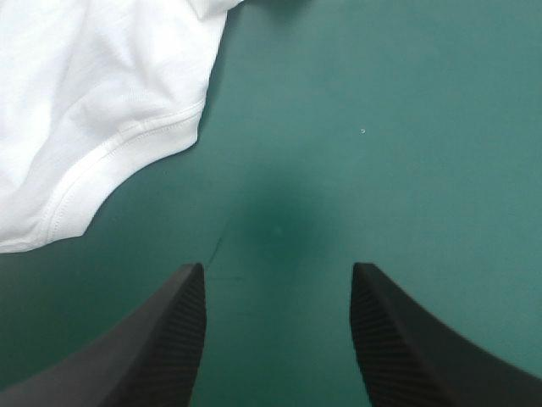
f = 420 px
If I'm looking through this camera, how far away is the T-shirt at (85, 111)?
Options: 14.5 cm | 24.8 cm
24.8 cm
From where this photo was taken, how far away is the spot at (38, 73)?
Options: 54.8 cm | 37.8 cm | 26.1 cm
26.1 cm
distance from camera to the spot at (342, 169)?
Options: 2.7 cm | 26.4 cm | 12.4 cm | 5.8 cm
26.4 cm
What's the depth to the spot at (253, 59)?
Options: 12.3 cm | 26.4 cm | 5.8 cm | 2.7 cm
26.4 cm
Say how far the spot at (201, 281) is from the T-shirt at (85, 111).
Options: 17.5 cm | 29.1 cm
17.5 cm
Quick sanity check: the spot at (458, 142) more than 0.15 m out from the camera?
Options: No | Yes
Yes
